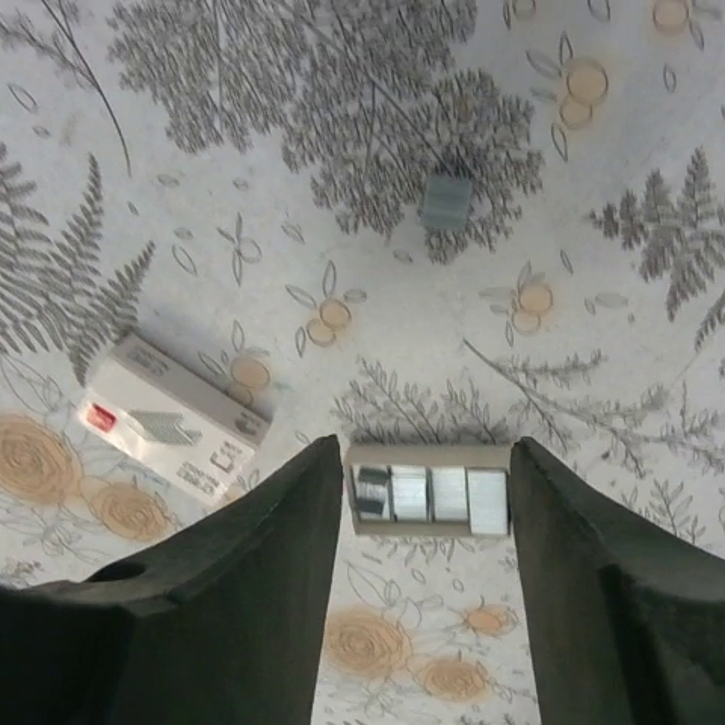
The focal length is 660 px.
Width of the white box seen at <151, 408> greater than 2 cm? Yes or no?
Yes.
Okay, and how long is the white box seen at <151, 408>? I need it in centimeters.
5.4 cm.
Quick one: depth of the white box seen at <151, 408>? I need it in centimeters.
20.4 cm.
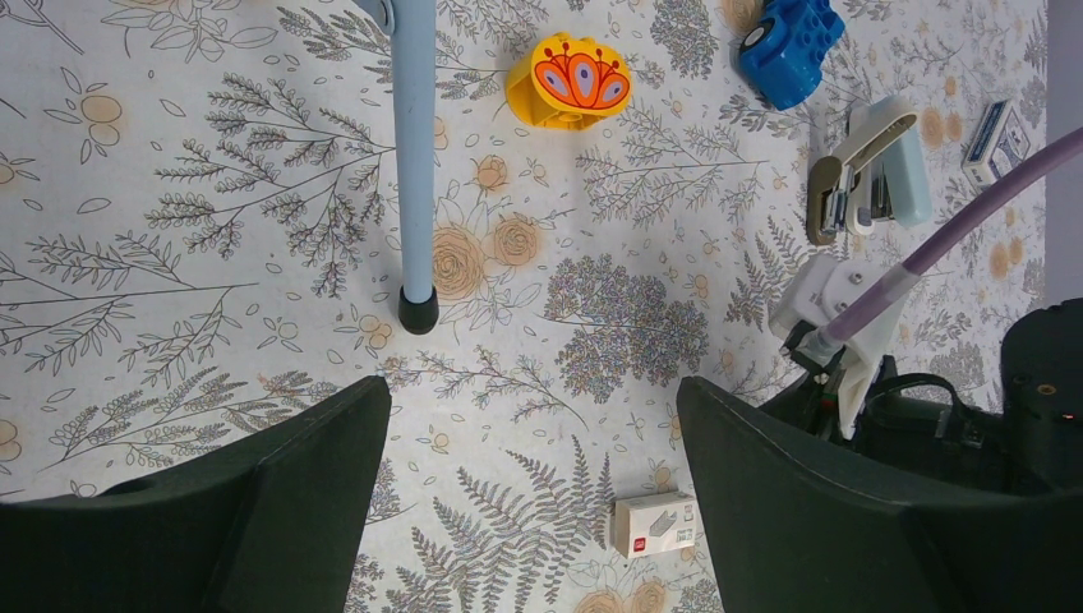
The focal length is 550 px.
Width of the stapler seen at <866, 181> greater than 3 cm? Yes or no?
Yes.
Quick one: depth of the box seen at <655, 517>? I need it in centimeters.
34.0 cm.
